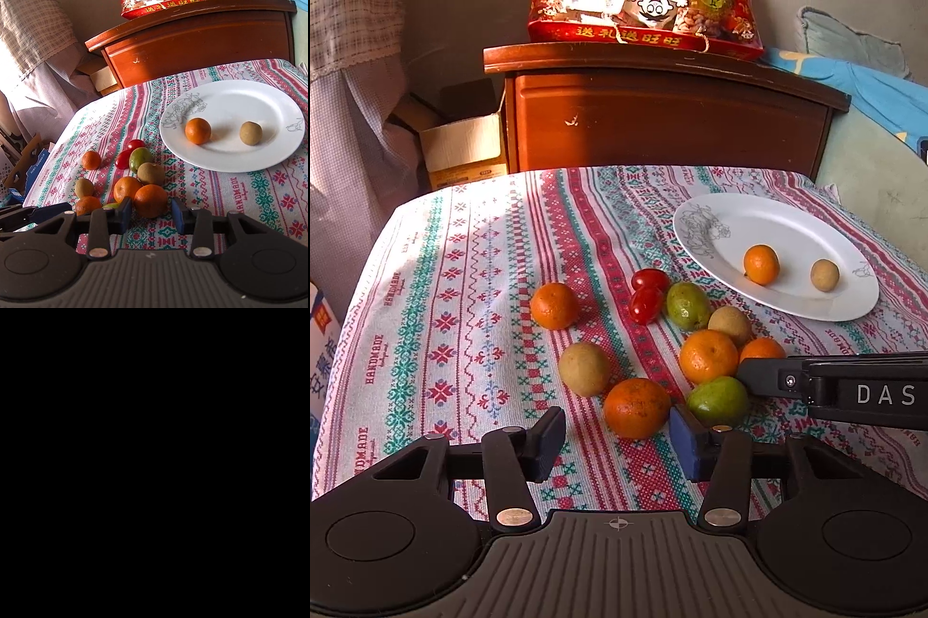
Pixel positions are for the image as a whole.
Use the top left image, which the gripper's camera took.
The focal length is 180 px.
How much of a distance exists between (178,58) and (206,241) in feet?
1.24

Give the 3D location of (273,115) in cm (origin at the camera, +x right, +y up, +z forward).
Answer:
(16.3, 5.4, 19.7)

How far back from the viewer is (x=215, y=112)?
0.801 feet

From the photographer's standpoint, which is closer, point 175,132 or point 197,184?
point 197,184

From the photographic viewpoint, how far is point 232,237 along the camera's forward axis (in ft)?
0.22

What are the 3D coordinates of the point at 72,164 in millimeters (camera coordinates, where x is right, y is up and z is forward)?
(-141, -18, 283)

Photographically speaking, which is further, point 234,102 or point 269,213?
point 234,102

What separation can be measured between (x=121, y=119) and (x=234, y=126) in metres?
0.21

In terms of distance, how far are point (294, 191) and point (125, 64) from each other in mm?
405

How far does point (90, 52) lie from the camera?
700 millimetres

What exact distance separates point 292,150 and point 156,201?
0.485 feet

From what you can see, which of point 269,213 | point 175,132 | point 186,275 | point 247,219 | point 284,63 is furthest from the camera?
point 284,63

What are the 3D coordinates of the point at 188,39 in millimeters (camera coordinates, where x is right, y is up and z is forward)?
(75, 242, 312)

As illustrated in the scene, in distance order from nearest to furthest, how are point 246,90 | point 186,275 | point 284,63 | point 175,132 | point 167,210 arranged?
1. point 186,275
2. point 167,210
3. point 175,132
4. point 246,90
5. point 284,63

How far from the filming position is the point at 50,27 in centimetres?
41.8

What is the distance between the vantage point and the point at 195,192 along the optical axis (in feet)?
0.55

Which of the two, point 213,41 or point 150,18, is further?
point 213,41

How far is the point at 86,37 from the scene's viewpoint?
2.189 feet

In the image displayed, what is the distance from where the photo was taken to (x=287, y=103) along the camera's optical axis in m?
0.19

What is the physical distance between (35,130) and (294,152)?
0.73 m

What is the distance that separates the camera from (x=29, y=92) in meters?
0.47

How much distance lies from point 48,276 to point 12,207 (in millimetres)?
179

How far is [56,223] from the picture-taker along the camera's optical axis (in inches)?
2.86
